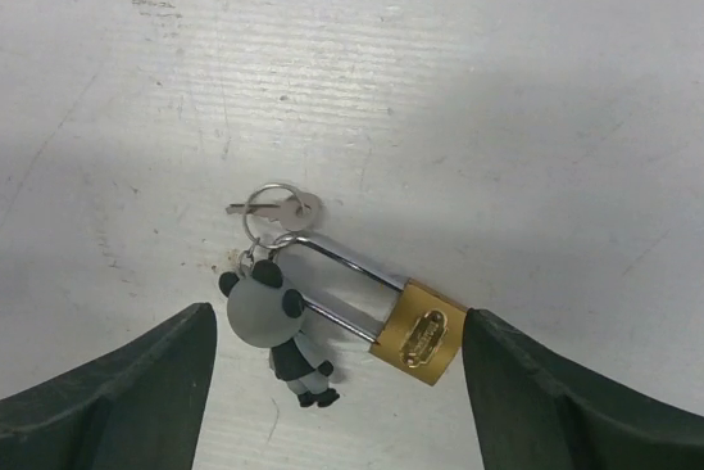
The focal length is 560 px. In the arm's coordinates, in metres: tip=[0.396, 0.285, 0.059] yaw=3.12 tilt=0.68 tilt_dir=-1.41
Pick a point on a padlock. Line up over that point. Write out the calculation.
Padlock: at (414, 342)
Going straight down, the gripper lands at: (359, 271)
Offset right in the image: about 0.020 m
Offset up in the image: about -0.022 m
Image right, in the arm's axes = (cos(yaw), sin(yaw)) = (cos(3.12), sin(3.12)) = (-1.000, 0.022)
Image up, in the arm's axes = (-sin(yaw), cos(yaw)) = (-0.022, -1.000)
Move = offset right * image right + offset up * image up = 0.020 * (-1.000, 0.022) + (-0.022) * (-0.022, -1.000) = (-0.020, 0.022) m
Goal = tip + move = (0.396, 0.285) + (-0.020, 0.022) = (0.376, 0.307) m
Length of the move = sqrt((-0.020)^2 + 0.022^2) = 0.030 m
Lined up before moving (within 0.02 m)? 0.030 >= 0.02, so no
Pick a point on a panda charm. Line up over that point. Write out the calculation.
Panda charm: at (267, 306)
Going straight down, the gripper lands at: (359, 271)
Offset right in the image: about -0.028 m
Offset up in the image: about -0.009 m
Image right, in the arm's axes = (cos(yaw), sin(yaw)) = (cos(3.12), sin(3.12)) = (-1.000, 0.022)
Image up, in the arm's axes = (-sin(yaw), cos(yaw)) = (-0.022, -1.000)
Move = offset right * image right + offset up * image up = -0.028 * (-1.000, 0.022) + (-0.009) * (-0.022, -1.000) = (0.028, 0.008) m
Goal = tip + move = (0.396, 0.285) + (0.028, 0.008) = (0.424, 0.293) m
Length of the move = sqrt(0.028^2 + 0.008^2) = 0.029 m
Lined up before moving (within 0.02 m)? 0.029 >= 0.02, so no
